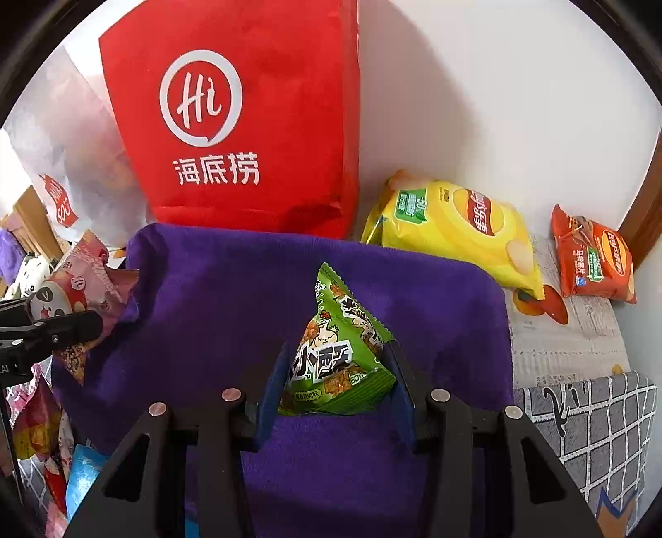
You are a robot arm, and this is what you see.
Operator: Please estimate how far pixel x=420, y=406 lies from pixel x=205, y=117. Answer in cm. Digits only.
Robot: 21.9
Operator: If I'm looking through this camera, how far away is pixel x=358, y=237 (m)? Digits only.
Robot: 0.232
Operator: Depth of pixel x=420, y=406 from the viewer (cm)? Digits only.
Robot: 7.3
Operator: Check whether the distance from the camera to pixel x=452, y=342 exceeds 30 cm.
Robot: Nope
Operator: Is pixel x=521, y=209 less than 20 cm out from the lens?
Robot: Nope
